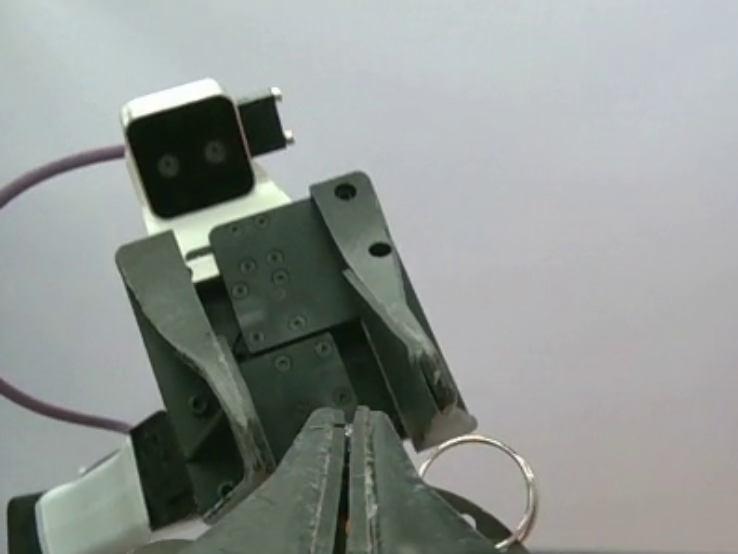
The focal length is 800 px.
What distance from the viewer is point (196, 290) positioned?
0.255m

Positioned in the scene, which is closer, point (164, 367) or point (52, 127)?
point (164, 367)

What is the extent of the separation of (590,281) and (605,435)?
154 mm

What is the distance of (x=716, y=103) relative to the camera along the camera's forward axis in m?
0.798

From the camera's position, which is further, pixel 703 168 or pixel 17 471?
pixel 703 168

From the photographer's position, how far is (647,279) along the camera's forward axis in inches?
31.18

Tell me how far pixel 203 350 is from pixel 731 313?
2.303 ft

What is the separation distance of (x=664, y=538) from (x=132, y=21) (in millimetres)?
718

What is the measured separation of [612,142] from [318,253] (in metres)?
0.577

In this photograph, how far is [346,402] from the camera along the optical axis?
265mm

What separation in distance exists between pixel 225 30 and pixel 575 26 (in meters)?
0.332

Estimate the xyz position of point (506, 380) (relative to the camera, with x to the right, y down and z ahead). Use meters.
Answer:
(0.134, 0.102, 0.779)

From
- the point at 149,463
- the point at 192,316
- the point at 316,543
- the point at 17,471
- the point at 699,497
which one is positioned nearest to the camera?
the point at 316,543

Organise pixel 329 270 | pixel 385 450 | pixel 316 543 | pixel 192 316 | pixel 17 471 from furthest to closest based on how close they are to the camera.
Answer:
pixel 17 471
pixel 329 270
pixel 192 316
pixel 385 450
pixel 316 543

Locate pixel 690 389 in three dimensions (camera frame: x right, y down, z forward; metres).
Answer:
(0.320, 0.113, 0.795)

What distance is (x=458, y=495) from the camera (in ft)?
2.528

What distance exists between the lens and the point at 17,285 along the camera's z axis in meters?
0.725

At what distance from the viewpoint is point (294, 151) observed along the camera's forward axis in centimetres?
76.2

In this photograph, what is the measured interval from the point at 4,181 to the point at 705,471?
2.411ft

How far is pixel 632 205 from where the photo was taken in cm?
79.1

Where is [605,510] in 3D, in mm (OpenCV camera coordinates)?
(235, 233, 785)

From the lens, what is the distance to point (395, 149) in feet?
2.527

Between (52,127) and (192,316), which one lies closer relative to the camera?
(192,316)
